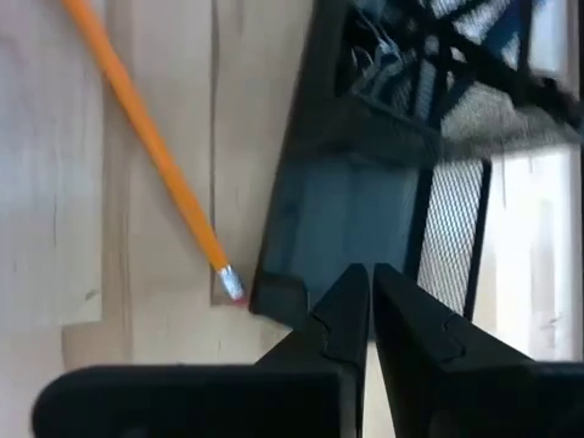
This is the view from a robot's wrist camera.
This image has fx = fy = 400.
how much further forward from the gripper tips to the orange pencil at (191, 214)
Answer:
0.074 m
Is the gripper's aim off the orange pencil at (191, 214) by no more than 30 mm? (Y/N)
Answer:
N
